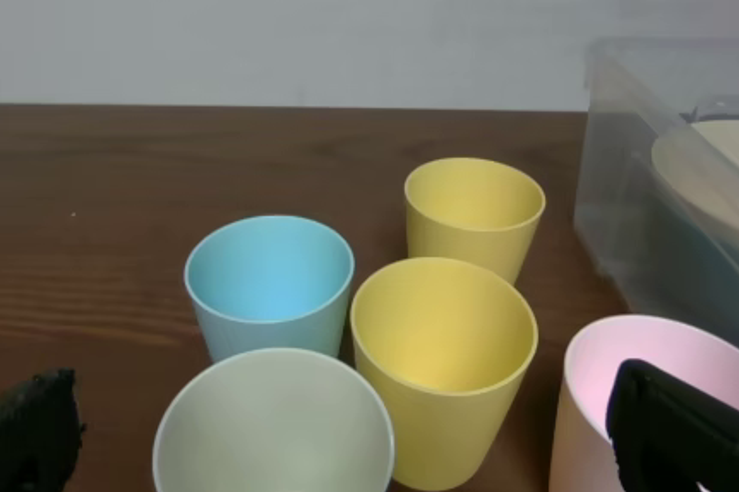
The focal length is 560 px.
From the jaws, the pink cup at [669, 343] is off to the right as seen in the photo.
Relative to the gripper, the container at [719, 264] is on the right.
